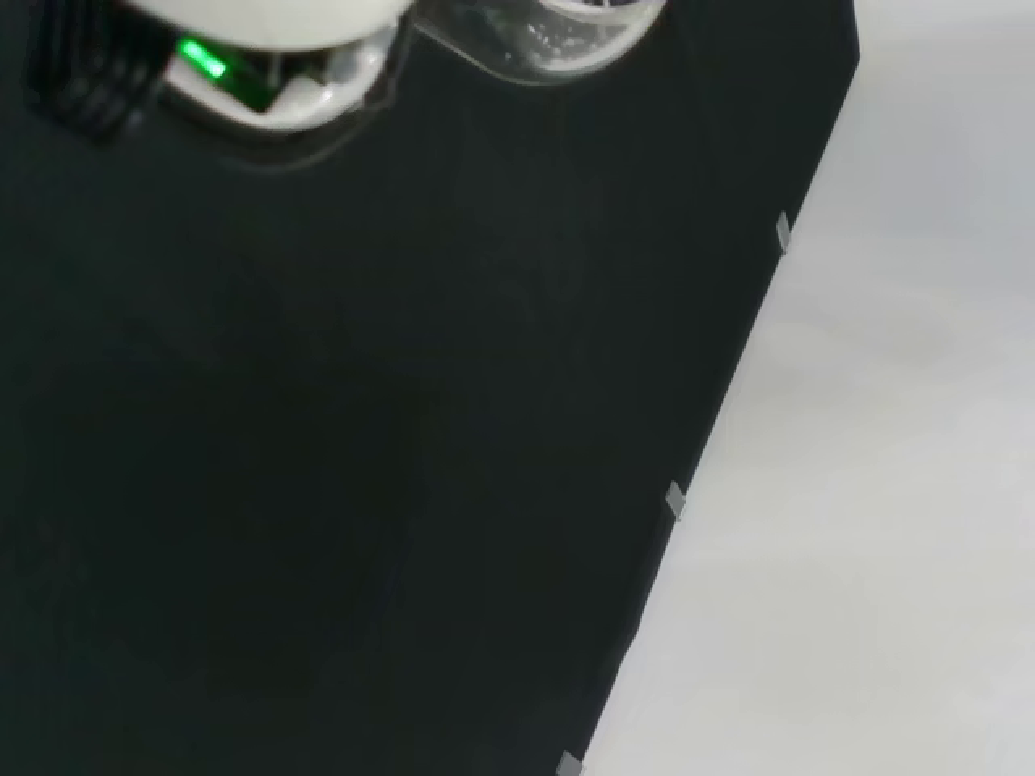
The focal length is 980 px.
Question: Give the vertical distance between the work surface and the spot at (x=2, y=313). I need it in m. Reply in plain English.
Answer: Relative to the work surface, the height of the spot at (x=2, y=313) is 0.000 m.

